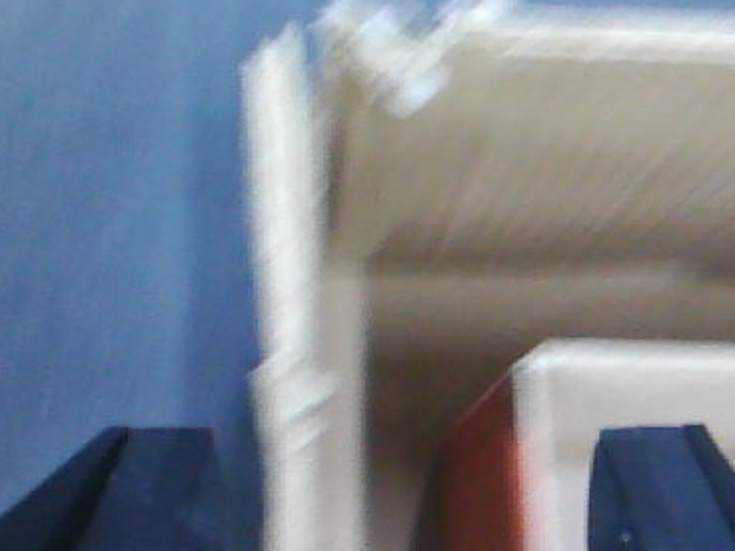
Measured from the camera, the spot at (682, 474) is 9.6 centimetres away.
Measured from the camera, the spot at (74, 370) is 38.8 centimetres away.
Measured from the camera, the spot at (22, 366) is 38.7 centimetres away.
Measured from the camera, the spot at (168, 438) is 10.4 centimetres away.
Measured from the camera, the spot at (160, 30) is 45.4 centimetres away.
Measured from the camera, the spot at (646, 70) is 26.9 centimetres away.
